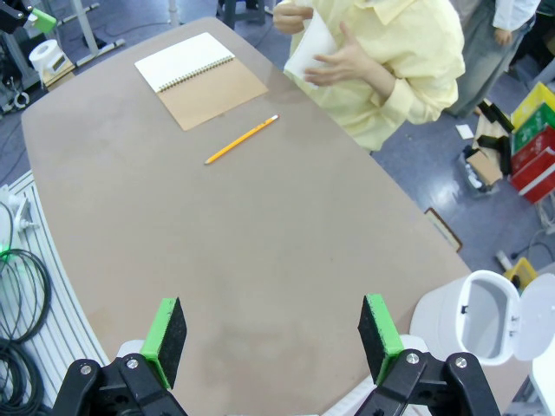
Relative to the camera, the spot at pixel (176, 165) sits at a depth of 55.2 cm.
The spot at pixel (232, 129) appears at a camera distance of 59.5 cm.
The segment joining the spot at pixel (324, 124) and the spot at pixel (176, 165) has a length of 30.5 cm.
The extra depth of the spot at pixel (535, 214) over the spot at pixel (324, 124) is 110.1 cm.
Comparing how far the spot at pixel (501, 270) and the spot at pixel (356, 78) are from the camera, the farther is the spot at pixel (501, 270).
As the crow flies, the spot at pixel (202, 167) to the spot at pixel (535, 214) is 231.1 cm.
